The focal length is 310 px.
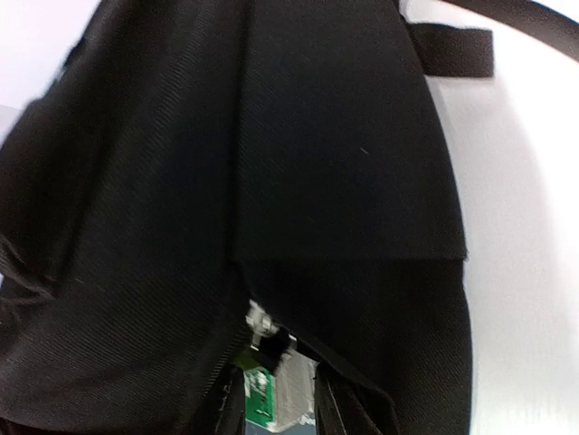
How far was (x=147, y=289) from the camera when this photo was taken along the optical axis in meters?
0.093

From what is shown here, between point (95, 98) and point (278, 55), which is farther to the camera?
point (278, 55)

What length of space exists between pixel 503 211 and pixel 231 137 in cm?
13.1

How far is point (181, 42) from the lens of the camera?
0.110 m

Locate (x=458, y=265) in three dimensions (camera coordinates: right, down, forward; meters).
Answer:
(0.071, 0.019, 0.112)

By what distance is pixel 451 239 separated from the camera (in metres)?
0.115

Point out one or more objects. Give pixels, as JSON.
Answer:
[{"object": "book", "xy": [261, 399]}]

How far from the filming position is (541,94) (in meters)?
0.114

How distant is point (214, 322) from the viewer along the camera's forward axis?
10.0 centimetres

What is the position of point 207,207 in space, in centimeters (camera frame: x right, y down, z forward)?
(-2.6, -0.4, 10.6)

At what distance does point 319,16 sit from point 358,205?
0.099 metres

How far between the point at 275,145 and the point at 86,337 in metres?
0.098

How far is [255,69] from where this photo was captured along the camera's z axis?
12.4cm

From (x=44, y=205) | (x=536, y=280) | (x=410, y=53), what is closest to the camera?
(x=44, y=205)

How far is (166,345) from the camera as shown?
9.5cm

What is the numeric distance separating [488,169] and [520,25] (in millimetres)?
91

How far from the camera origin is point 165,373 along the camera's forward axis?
0.309ft

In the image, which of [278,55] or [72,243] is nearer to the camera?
[72,243]
